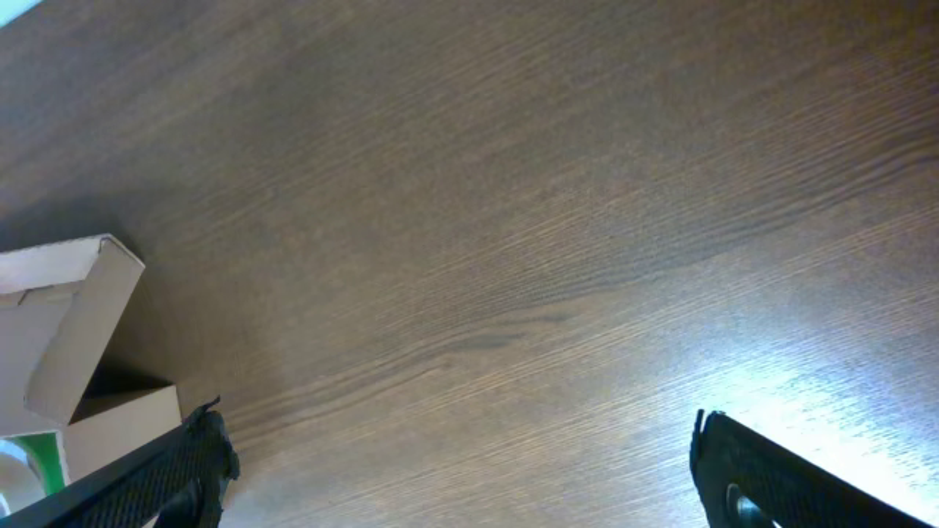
To line up with the box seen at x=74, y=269, the gripper must shift left.
In the gripper's forward direction, the gap from the tips to the box measures 277 mm.
